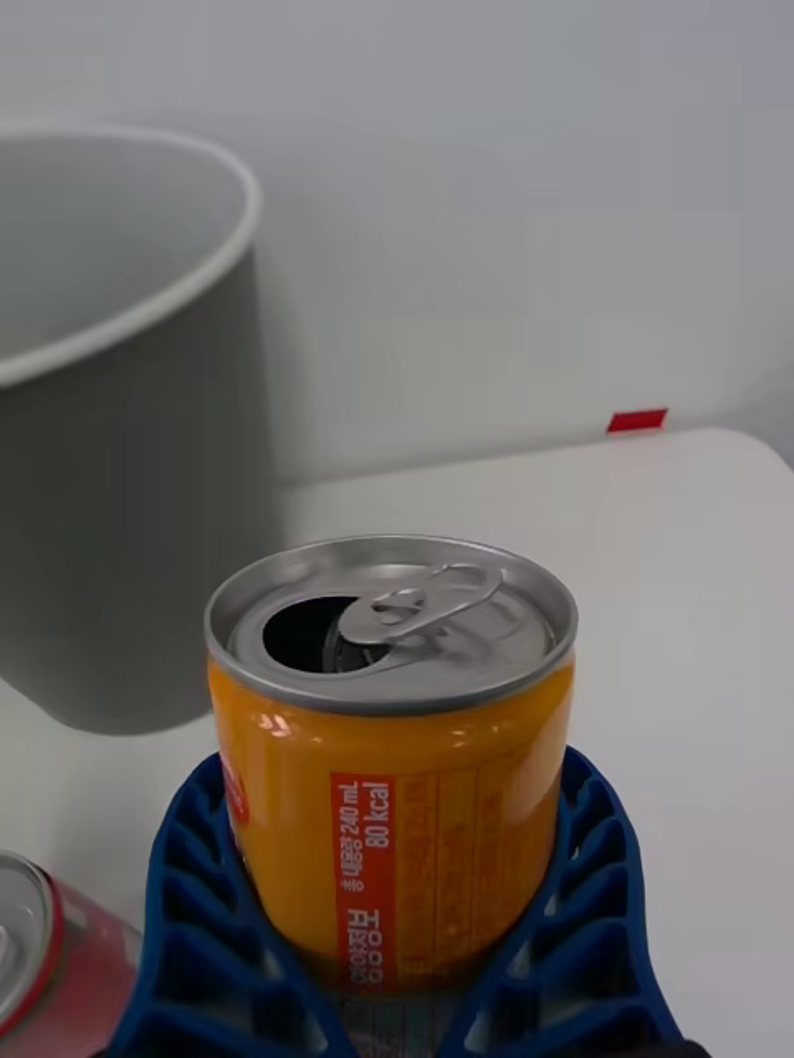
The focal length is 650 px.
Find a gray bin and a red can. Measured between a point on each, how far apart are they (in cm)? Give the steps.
Gray bin: pixel (133, 417), depth ~ 19.8 cm
Red can: pixel (62, 971), depth ~ 19.4 cm
Offset in the image plane ~ 16.9 cm
Depth offset = 19.8 - 19.4 = 0.4 cm
Total distance = sqrt(offset in the image plane**2 + depth offset**2) = sqrt(16.9**2 + 0.4**2) = 16.9 cm
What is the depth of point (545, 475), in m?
0.471
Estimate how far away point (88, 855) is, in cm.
30.4
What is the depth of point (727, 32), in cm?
30.5
